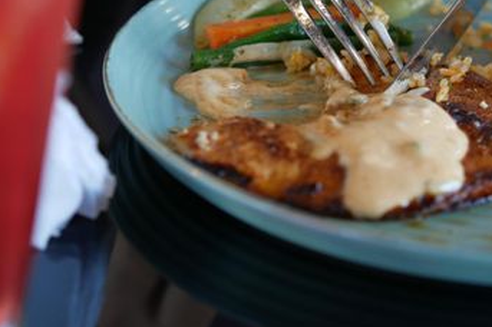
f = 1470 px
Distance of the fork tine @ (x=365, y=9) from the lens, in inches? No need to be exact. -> approx. 26 inches
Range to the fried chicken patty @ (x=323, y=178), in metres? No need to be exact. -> approx. 0.52 metres
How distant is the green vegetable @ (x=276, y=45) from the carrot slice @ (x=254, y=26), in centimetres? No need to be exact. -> approx. 2 centimetres
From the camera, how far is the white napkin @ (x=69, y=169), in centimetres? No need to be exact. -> approx. 52 centimetres
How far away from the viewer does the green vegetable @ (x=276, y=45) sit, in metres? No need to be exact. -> approx. 0.67 metres
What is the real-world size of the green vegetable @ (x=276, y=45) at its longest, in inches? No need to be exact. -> approx. 4 inches
